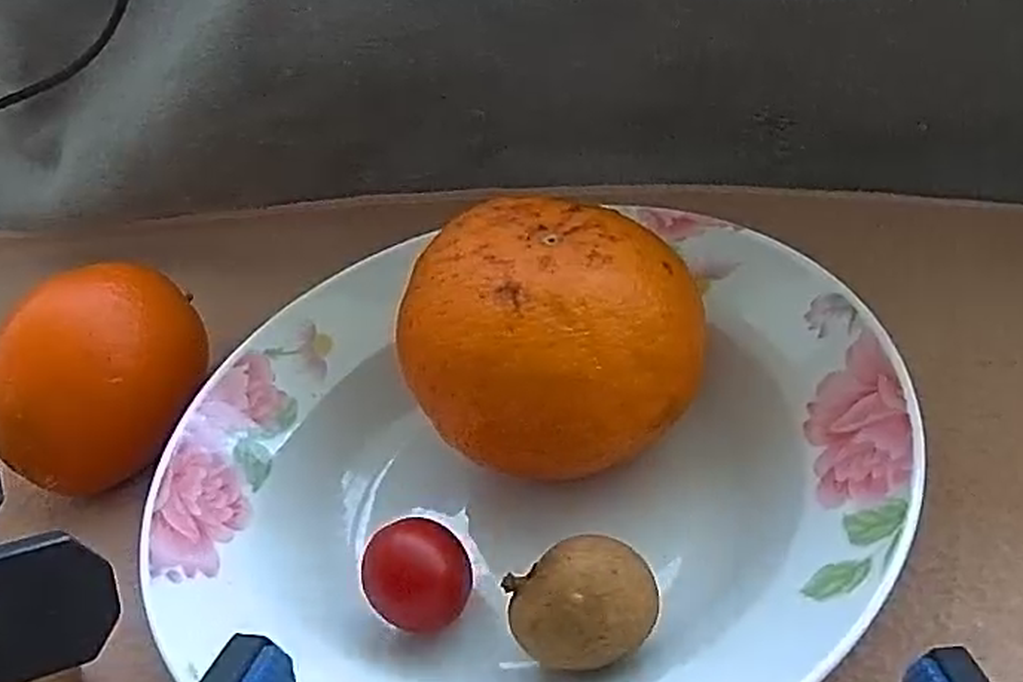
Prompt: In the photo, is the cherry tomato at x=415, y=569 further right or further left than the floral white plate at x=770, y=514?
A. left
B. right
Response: A

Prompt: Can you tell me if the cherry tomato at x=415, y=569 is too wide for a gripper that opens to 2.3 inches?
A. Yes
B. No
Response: B

